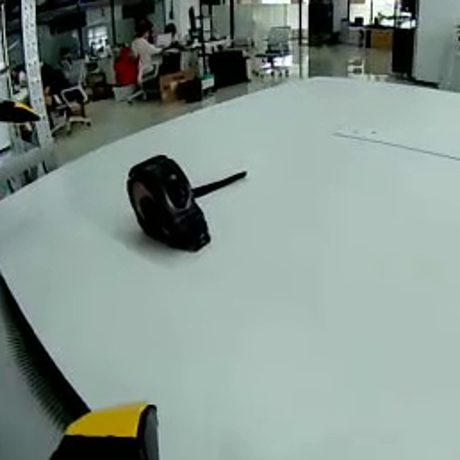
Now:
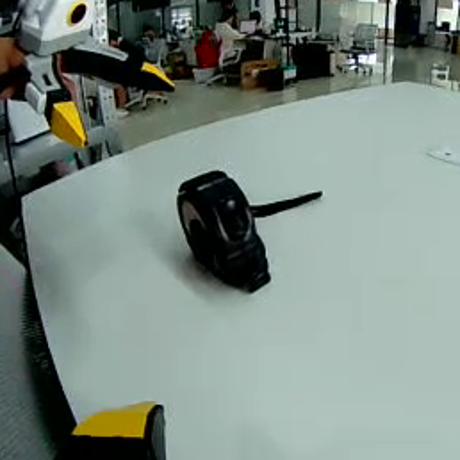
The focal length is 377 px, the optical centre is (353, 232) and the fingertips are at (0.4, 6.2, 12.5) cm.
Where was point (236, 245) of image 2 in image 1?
[180, 211]
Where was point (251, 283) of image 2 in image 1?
[195, 244]
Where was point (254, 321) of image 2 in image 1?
[201, 272]
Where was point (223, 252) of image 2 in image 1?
[170, 219]
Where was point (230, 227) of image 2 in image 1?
[175, 197]
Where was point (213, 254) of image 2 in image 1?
[160, 224]
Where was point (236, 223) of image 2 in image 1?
[179, 193]
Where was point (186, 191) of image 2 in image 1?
[135, 174]
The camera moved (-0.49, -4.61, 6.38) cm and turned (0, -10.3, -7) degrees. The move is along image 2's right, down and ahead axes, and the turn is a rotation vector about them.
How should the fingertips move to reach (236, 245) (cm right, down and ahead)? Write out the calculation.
Match in image 1: (180, 211)
Lens distortion: too large to triangulate
Depth by eye: about 29.6 cm
Right of the camera: about -9.5 cm
Down from the camera: about 1.0 cm
Offset = (right, down, depth) - fingertips = (-9.5, 1.0, 29.6) - (0.4, 6.2, 12.5) = (-9.9, -5.2, 17.1) cm
Between the fingers? no
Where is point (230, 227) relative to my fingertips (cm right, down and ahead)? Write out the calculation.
Match in image 1: (175, 197)
Lens distortion: too large to triangulate
Depth by eye: about 29.1 cm
Right of the camera: about -9.8 cm
Down from the camera: about -0.4 cm
Offset = (right, down, depth) - fingertips = (-9.8, -0.4, 29.1) - (0.4, 6.2, 12.5) = (-10.2, -6.6, 16.6) cm
Between the fingers? no
